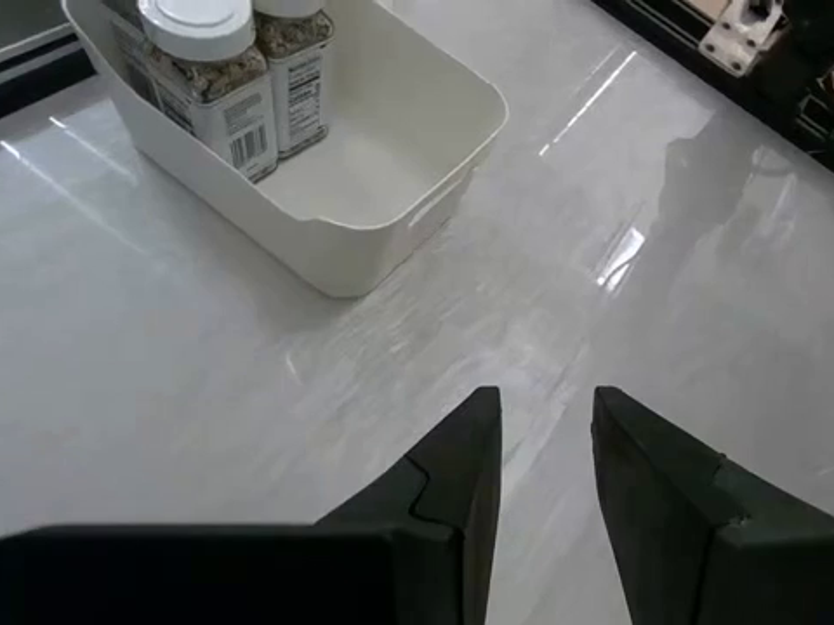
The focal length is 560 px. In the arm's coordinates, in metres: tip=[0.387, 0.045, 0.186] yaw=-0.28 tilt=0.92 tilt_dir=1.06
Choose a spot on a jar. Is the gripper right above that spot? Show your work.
Jar: at (209, 70)
Going straight down, the gripper lands at: (409, 556)
Error right in the picture ≈ -0.118 m
Error up in the picture ≈ 0.183 m
Picture right, in the arm's axes = (cos(yaw), sin(yaw)) = (cos(-0.28), sin(-0.28)) = (0.961, -0.276)
Picture up, in the arm's axes = (-sin(yaw), cos(yaw)) = (0.276, 0.961)
Move = error right × picture right + error up × picture up = -0.118 × (0.961, -0.276) + 0.183 × (0.276, 0.961) = (-0.063, 0.208) m
Goal = tip + move = (0.387, 0.045) + (-0.063, 0.208) = (0.324, 0.253) m
Length of the move = √((-0.063)² + 0.208²) = 0.217 m
Lined up (within 0.02 m)? 0.217 ≥ 0.02, so no
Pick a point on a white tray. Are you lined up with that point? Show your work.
White tray: at (355, 200)
Going straight down, the gripper lands at: (409, 556)
Error right in the picture ≈ -0.051 m
Error up in the picture ≈ 0.200 m
Picture right, in the arm's axes = (cos(yaw), sin(yaw)) = (cos(-0.28), sin(-0.28)) = (0.961, -0.276)
Picture up, in the arm's axes = (-sin(yaw), cos(yaw)) = (0.276, 0.961)
Move = error right × picture right + error up × picture up = -0.051 × (0.961, -0.276) + 0.200 × (0.276, 0.961) = (0.006, 0.206) m
Goal = tip + move = (0.387, 0.045) + (0.006, 0.206) = (0.393, 0.251) m
Length of the move = √(0.006² + 0.206²) = 0.206 m
Lined up (within 0.02 m)? 0.206 ≥ 0.02, so no
